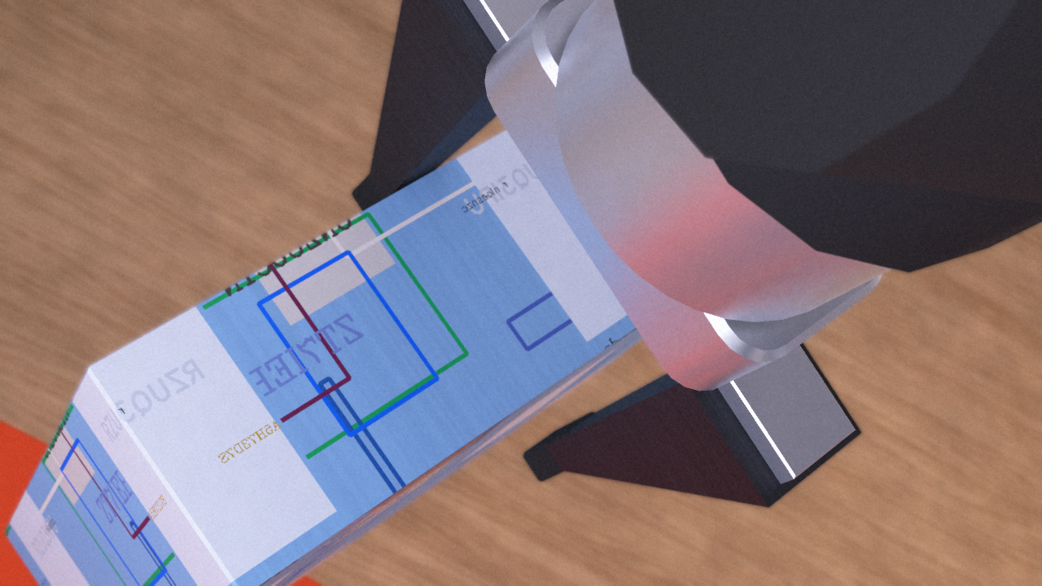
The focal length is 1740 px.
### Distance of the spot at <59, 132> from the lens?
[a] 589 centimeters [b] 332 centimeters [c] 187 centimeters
c

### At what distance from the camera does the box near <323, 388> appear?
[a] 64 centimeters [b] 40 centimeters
b

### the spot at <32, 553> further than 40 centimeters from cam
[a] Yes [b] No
a

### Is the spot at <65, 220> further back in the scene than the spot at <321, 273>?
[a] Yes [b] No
a

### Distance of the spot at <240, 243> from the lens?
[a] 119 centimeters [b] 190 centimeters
b

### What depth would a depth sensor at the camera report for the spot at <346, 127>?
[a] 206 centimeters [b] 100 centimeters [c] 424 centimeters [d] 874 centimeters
a

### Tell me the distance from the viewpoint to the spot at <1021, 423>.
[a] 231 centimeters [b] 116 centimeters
a

